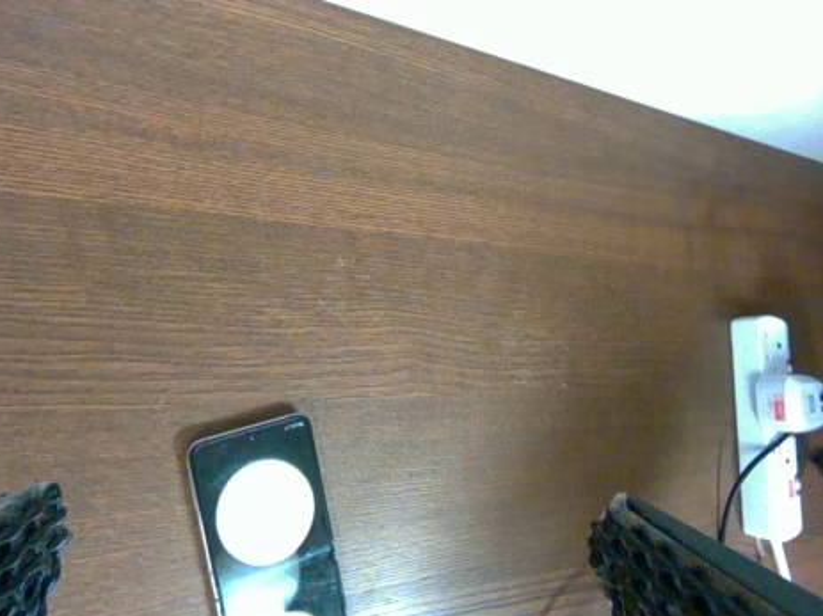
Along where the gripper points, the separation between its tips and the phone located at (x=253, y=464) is 17.6 cm.
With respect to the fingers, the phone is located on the left.
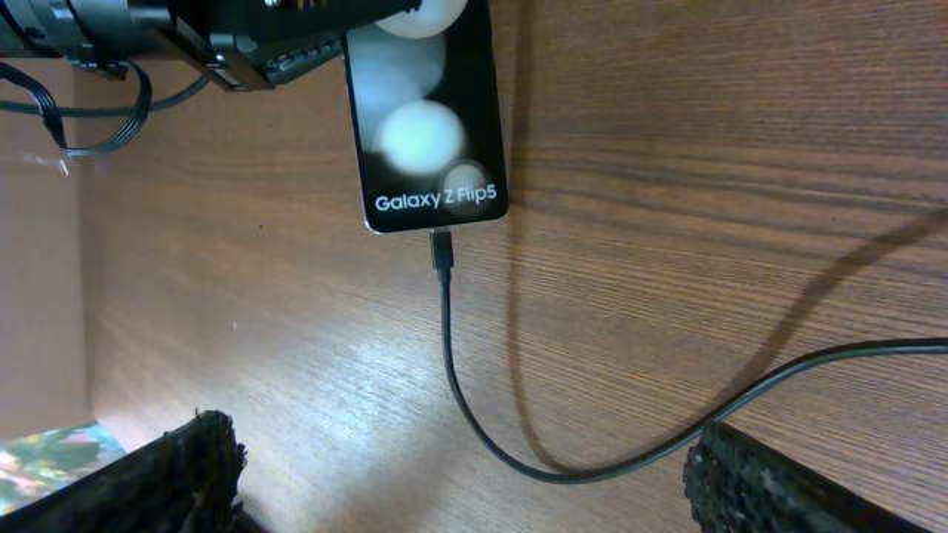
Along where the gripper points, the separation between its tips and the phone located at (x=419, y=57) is 16.8 cm.
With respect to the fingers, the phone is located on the left.
